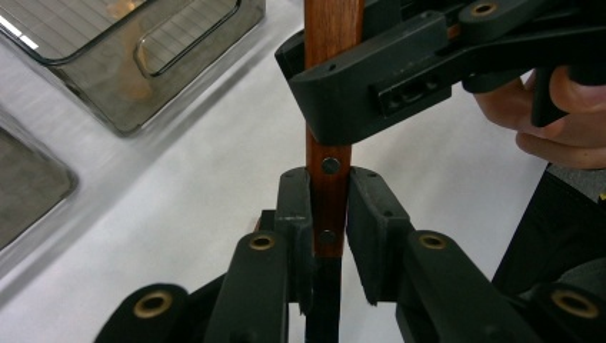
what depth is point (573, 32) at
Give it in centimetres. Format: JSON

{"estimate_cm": 6.5}

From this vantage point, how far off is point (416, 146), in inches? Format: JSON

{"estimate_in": 9.0}

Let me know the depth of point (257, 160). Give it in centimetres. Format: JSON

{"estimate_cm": 21.1}

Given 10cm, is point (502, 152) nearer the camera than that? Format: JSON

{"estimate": false}

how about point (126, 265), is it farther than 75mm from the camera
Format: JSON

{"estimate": true}

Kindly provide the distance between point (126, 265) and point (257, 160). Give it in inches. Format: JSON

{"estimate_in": 3.9}

